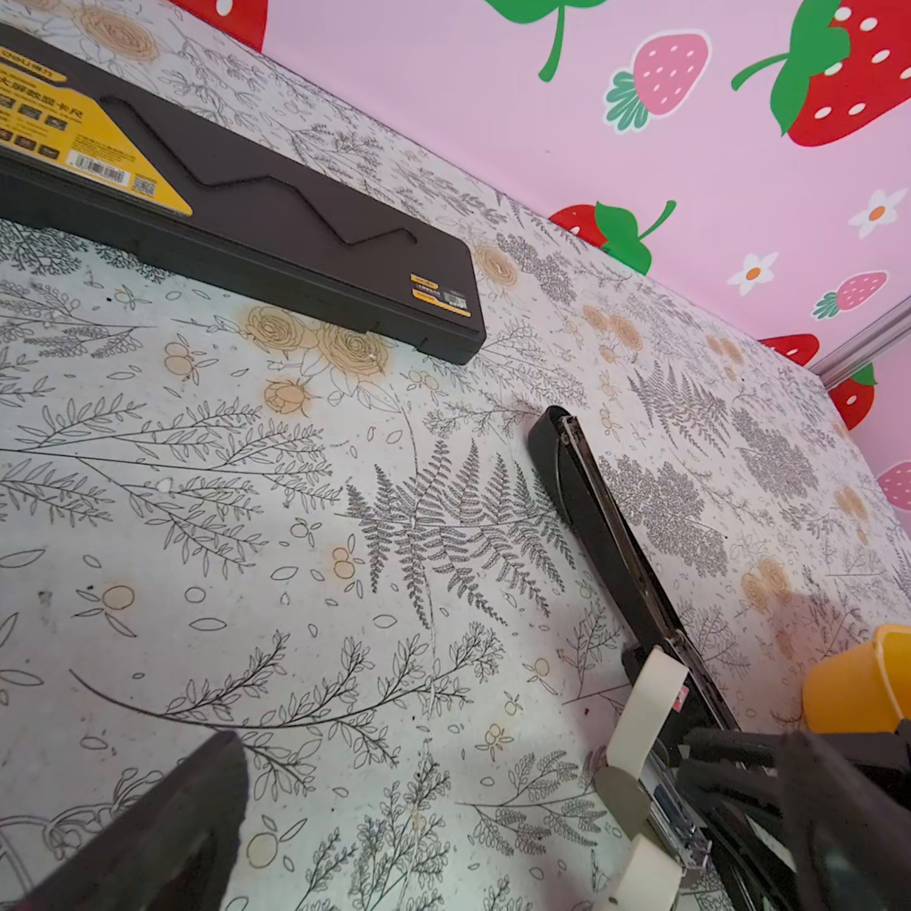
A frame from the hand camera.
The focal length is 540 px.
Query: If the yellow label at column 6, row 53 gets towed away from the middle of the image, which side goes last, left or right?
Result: right
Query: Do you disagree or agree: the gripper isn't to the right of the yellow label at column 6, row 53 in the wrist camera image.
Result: disagree
